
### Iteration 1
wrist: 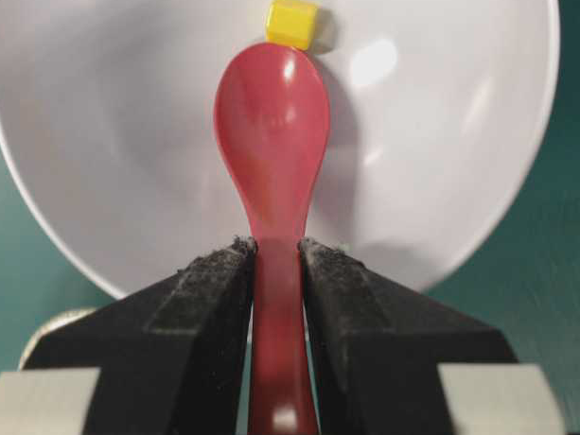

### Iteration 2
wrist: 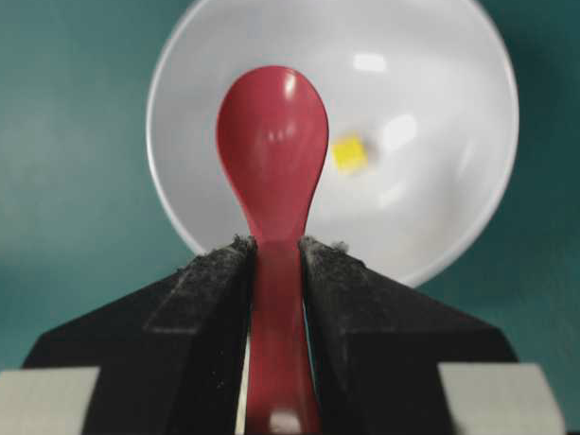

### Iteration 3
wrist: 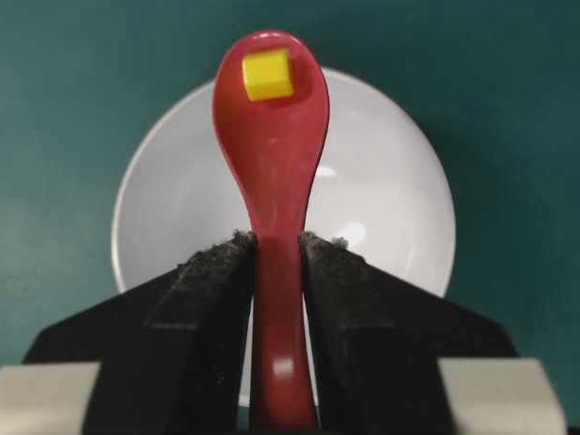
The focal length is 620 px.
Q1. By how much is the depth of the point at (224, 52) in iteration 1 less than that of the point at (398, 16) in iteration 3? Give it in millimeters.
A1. 137 mm

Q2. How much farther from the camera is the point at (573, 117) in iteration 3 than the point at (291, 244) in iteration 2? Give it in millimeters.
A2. 156 mm

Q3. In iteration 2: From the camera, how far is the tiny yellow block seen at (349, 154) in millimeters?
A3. 288 mm

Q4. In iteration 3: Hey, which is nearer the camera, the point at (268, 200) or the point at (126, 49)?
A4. The point at (268, 200)

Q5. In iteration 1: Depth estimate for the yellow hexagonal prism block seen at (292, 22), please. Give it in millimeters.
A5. 199 mm

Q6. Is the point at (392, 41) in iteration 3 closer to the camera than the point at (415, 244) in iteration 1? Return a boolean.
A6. False

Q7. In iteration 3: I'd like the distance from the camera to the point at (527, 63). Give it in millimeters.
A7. 329 mm

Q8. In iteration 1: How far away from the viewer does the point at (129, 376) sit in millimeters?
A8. 75 mm

